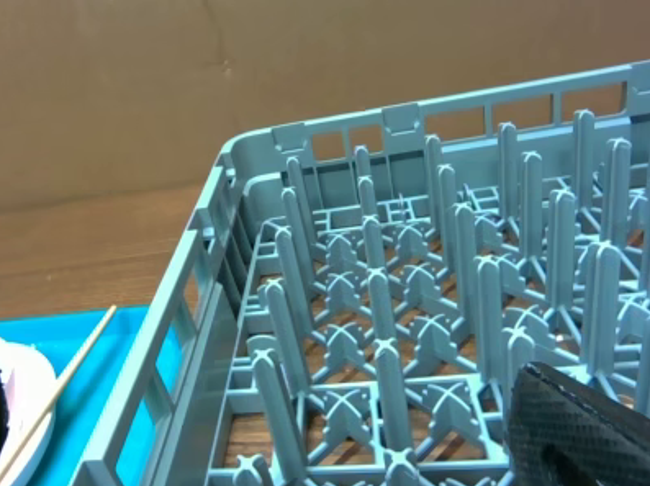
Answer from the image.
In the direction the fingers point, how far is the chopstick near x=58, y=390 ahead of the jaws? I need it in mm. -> approximately 176 millimetres
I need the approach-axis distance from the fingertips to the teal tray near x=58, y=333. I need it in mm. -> approximately 272 millimetres
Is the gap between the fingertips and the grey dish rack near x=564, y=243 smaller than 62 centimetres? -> yes
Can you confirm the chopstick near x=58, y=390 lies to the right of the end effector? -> no
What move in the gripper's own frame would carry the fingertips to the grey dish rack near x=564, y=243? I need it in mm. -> right: 175 millimetres / down: 80 millimetres / forward: 193 millimetres
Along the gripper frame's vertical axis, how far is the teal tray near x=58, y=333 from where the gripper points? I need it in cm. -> down: 21.0 centimetres
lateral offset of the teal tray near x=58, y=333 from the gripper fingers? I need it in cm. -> left: 16.2 centimetres
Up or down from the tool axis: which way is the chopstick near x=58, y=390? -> down
